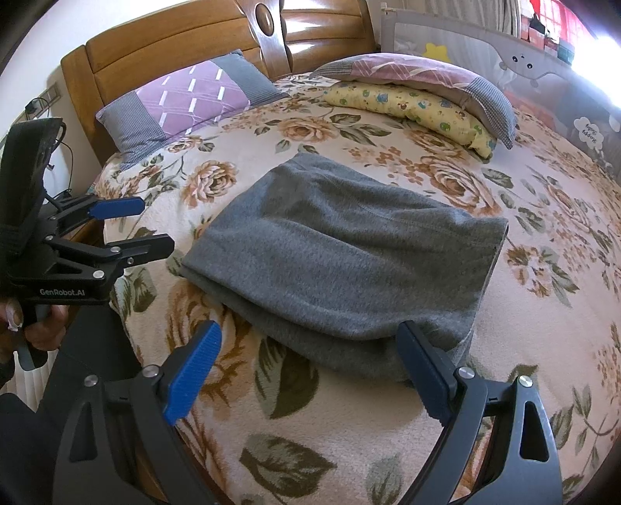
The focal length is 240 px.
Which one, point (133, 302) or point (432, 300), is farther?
point (133, 302)

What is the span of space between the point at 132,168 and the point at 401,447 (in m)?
0.781

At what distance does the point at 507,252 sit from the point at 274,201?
326mm

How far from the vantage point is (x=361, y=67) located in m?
0.478

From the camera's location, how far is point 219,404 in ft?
0.581

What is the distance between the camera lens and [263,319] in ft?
0.643

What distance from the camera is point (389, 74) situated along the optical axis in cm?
44.2

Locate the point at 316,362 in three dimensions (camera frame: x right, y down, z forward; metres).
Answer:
(0.008, 0.091, 0.192)

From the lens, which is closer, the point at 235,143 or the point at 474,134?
the point at 474,134

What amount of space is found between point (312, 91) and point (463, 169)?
0.656 metres

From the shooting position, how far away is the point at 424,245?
0.197 meters

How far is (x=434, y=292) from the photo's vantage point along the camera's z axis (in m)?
0.182

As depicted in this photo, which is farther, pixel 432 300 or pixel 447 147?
pixel 447 147

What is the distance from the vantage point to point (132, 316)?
25.4cm

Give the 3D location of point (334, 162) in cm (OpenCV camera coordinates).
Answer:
(3.6, -12.7, 30.5)

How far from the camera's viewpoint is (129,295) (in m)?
0.271

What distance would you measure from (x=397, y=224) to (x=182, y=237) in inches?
11.03

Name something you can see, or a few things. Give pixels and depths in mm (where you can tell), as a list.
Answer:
- grey bed rail (505, 51)
- wooden headboard (186, 51)
- purple pillow (183, 101): 572 mm
